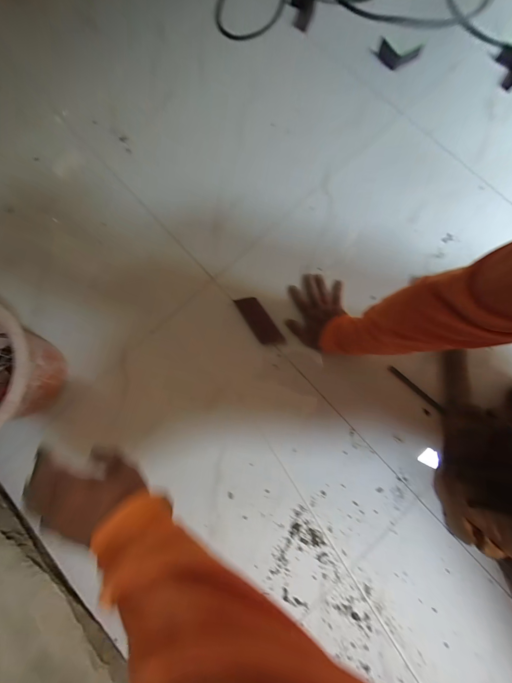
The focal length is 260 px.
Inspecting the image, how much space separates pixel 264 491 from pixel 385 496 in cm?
23.8

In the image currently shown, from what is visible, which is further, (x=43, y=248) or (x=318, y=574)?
(x=43, y=248)

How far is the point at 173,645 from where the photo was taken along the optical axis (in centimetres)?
16.7

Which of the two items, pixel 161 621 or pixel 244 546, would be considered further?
pixel 244 546

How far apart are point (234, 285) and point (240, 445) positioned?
0.343m

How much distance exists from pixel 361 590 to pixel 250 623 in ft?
1.514

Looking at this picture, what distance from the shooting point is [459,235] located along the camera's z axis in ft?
1.904

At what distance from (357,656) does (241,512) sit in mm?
323

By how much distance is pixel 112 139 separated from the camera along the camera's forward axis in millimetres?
657

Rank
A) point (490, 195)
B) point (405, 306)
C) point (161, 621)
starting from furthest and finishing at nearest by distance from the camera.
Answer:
point (490, 195) > point (405, 306) > point (161, 621)

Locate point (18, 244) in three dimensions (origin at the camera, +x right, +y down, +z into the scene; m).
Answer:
(-0.600, -0.246, 0.655)

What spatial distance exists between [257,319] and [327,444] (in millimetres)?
296

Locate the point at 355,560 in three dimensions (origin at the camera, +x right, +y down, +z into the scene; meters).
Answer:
(0.190, 0.419, 0.496)

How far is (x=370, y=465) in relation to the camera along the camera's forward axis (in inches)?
20.41

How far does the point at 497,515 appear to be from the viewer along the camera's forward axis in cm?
45.7

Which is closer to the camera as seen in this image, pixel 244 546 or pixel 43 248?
pixel 244 546

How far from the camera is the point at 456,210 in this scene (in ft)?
1.904

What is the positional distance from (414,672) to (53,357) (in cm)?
90.1

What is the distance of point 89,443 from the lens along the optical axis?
51.8 cm

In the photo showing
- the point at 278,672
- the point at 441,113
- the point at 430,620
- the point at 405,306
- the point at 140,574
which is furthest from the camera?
the point at 441,113

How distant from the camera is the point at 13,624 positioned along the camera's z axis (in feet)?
1.289

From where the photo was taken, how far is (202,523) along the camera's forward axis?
20.15 inches

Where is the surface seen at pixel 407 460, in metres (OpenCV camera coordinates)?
(0.307, 0.241, 0.525)
